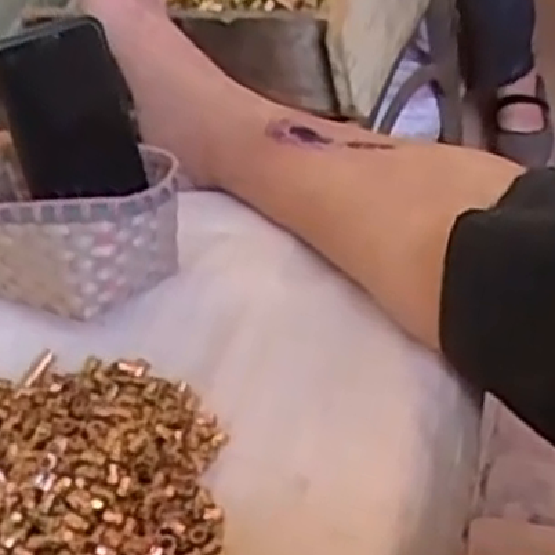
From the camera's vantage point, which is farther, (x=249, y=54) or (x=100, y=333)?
(x=249, y=54)

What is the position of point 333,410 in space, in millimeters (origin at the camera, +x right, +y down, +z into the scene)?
(34, 80, 598)

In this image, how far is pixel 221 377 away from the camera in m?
0.62

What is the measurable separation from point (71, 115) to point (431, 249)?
9.55 inches

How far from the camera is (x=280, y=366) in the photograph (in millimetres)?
620

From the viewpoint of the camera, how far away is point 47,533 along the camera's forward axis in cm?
54.6

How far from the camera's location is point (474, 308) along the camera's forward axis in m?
0.55

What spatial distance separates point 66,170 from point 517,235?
29.2cm

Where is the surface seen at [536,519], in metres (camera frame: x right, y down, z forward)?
(0.298, 0.279, 1.135)

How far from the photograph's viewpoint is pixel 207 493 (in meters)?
0.57

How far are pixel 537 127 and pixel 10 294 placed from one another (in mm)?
1125

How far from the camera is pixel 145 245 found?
2.113 feet

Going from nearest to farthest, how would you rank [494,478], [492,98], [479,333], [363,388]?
[479,333] → [363,388] → [494,478] → [492,98]

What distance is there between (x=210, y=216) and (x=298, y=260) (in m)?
0.11

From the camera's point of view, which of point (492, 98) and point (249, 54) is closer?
point (249, 54)

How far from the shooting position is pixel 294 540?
0.54 meters

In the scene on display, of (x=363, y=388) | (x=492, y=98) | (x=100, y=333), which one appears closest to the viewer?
(x=363, y=388)

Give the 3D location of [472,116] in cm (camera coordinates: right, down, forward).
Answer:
(31.6, -26.1, 160.5)

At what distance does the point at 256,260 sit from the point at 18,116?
0.18 m

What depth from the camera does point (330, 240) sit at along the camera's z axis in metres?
0.67

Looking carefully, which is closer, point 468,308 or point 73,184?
point 468,308

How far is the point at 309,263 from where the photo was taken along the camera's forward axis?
67.8 cm

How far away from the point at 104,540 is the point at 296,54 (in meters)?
0.59
